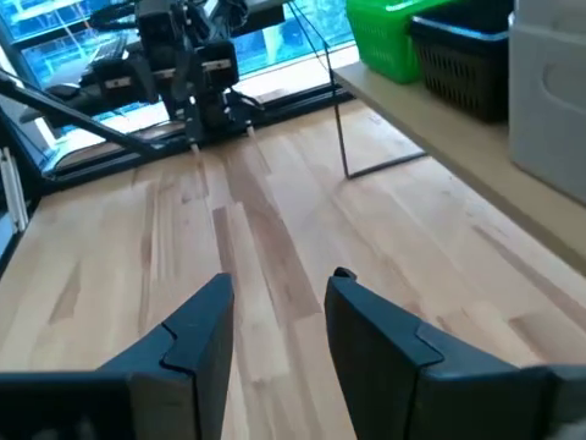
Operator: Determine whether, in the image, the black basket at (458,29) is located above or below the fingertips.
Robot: above
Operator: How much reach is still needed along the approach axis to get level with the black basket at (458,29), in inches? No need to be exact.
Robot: 8 in
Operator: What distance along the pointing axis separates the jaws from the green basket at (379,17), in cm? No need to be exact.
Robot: 30 cm
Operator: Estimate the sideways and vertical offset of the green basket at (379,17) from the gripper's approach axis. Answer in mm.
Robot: right 111 mm / up 103 mm
